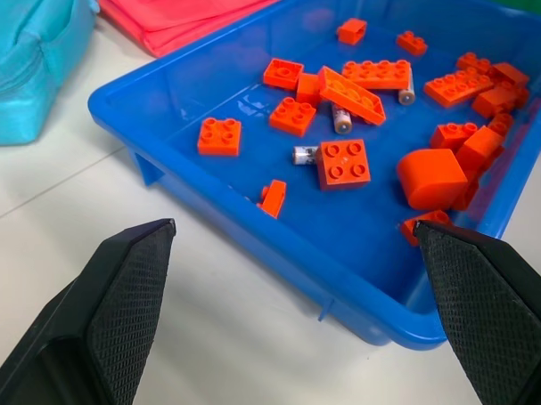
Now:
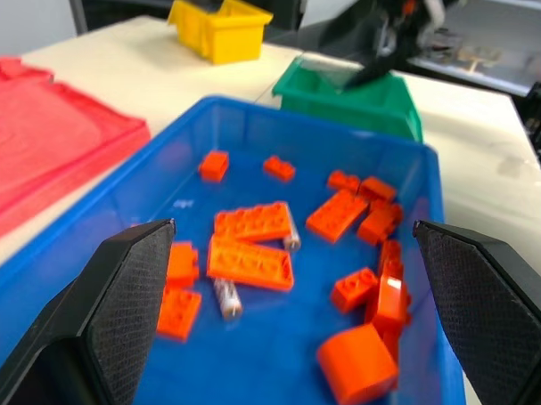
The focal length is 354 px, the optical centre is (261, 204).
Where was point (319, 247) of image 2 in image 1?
[430, 107]
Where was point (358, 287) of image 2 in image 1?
[459, 132]
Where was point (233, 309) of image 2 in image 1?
[344, 123]
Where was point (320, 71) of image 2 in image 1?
out of view
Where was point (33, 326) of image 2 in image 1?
on the gripper
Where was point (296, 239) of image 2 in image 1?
[411, 93]
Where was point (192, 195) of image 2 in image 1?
[327, 50]
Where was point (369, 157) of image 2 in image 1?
[510, 40]
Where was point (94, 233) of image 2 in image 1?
[251, 46]
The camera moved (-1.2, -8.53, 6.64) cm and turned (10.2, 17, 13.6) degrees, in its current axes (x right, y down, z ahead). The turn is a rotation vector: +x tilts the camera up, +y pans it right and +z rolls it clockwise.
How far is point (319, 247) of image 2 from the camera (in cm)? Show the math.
Match in image 1: (430, 107)
Lens distortion: small
Without the rotation = (430, 107) rotated by (-10.2, -17, -13.6) degrees = (294, 156)
Parallax in y = 156 − 247 = -91 px
Pixels from centre = 156 − 204 = -48 px
Depth = (focal length × move down − pixels from centre × move ahead) ÷ parallax = (354 × (-8.53) − (-48) × 6.64) ÷ (-91) = (-3019.62 − (-318.72)) ÷ (-91) = -2700.9 ÷ (-91) = 29.7 cm
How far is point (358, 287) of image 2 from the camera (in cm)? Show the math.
Match in image 1: (459, 132)
Lens distortion: small
Without the rotation = (459, 132) rotated by (-10.2, -17, -13.6) degrees = (323, 173)
Parallax in y = 173 − 287 = -114 px
Pixels from centre = 173 − 204 = -31 px
Depth = (focal length × move down − pixels from centre × move ahead) ÷ parallax = (354 × (-8.53) − (-31) × 6.64) ÷ (-114) = (-3019.62 − (-205.84)) ÷ (-114) = -2813.78 ÷ (-114) = 24.7 cm
